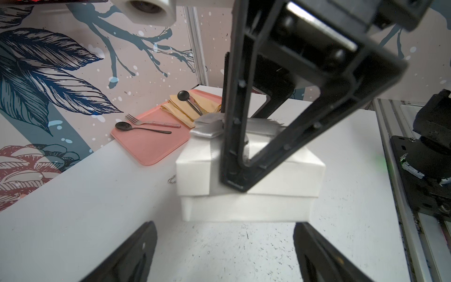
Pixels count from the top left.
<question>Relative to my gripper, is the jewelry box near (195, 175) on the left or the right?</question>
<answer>Left</answer>
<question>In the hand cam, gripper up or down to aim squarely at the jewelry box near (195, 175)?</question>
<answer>Up</answer>
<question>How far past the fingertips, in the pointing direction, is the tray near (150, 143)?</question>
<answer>35.5 cm</answer>
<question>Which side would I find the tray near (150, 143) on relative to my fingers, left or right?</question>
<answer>Left</answer>
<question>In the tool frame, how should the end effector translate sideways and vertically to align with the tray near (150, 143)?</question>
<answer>Left: 22.1 cm / down: 14.2 cm</answer>
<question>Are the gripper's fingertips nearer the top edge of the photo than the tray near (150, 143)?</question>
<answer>No</answer>
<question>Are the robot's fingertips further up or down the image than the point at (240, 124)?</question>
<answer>Down</answer>
